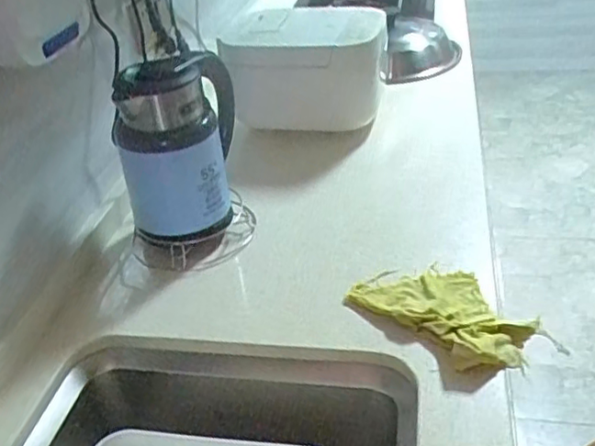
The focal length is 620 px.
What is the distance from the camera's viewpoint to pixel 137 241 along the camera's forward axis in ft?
3.137

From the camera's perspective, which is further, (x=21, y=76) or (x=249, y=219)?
(x=249, y=219)

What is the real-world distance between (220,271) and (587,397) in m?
1.215

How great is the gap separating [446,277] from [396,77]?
0.755 m

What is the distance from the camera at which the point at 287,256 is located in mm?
933

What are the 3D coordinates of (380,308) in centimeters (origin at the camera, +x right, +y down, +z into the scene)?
(10.7, 11.0, 79.8)

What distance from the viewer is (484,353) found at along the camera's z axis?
0.703 meters

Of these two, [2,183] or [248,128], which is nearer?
[2,183]

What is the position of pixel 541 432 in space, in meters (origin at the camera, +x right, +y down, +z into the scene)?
(0.625, 0.538, 1.596)

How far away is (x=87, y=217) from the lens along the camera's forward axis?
0.976m

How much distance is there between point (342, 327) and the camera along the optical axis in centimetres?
78.4

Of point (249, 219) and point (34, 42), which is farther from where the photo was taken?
point (249, 219)

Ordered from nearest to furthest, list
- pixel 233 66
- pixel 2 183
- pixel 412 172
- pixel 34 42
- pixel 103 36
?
pixel 34 42 < pixel 2 183 < pixel 103 36 < pixel 412 172 < pixel 233 66

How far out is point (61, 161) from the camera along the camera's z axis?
940mm

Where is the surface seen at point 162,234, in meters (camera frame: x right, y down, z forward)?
(-0.199, 0.017, 0.921)

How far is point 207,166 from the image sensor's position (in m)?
0.891

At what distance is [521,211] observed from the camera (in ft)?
7.911

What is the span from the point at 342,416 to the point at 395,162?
48.1cm

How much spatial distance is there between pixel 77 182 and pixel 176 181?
0.192m

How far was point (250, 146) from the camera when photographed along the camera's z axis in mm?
1247

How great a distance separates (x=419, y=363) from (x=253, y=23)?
2.481ft

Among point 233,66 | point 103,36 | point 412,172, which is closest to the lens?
point 103,36

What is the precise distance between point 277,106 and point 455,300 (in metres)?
0.630
